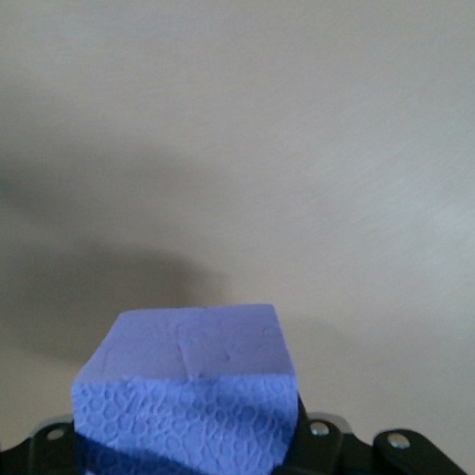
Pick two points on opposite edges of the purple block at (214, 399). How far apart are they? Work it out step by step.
Physical size ≈ 5.6 cm
Opposite edges: (73, 405), (296, 396)
Size in pixels = √((296 - 73)² + (405 - 396)²) = 223 px
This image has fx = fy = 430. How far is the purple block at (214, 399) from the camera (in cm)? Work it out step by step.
Depth = focal length × physical size / size in pixels = 430 × 5.6 / 223 = 10.8 cm
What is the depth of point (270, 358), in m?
0.115
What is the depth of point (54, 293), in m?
0.230
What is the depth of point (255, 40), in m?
0.213
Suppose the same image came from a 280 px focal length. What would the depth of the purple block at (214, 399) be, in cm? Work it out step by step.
Depth = focal length × physical size / size in pixels = 280 × 5.6 / 223 = 7.0 cm
